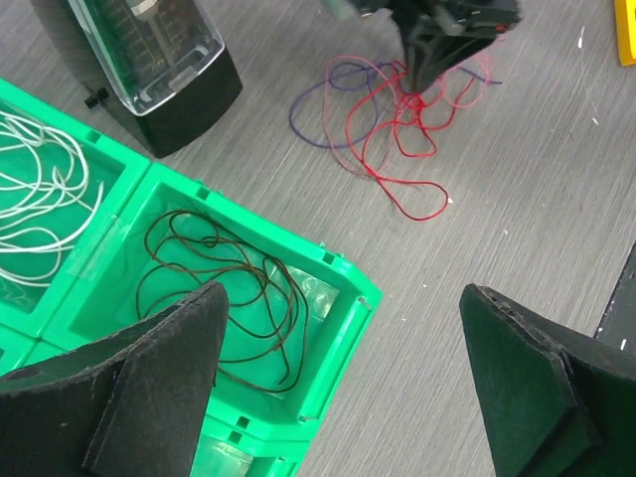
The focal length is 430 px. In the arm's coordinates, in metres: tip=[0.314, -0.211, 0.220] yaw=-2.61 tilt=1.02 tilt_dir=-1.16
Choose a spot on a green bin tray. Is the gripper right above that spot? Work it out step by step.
Green bin tray: at (17, 305)
Going straight down, the gripper lands at: (302, 296)
Error right in the picture ≈ -0.169 m
Error up in the picture ≈ -0.007 m
Picture right, in the arm's axes = (cos(yaw), sin(yaw)) = (cos(-2.61), sin(-2.61)) = (-0.862, -0.507)
Picture up, in the arm's axes = (-sin(yaw), cos(yaw)) = (0.507, -0.862)
Move = error right * picture right + error up * picture up = -0.169 * (-0.862, -0.507) + (-0.007) * (0.507, -0.862) = (0.142, 0.092) m
Target = tip + move = (0.314, -0.211) + (0.142, 0.092) = (0.456, -0.119) m
Length of the move = sqrt(0.142^2 + 0.092^2) = 0.169 m
Lined up (within 0.02 m)? 0.169 >= 0.02, so no
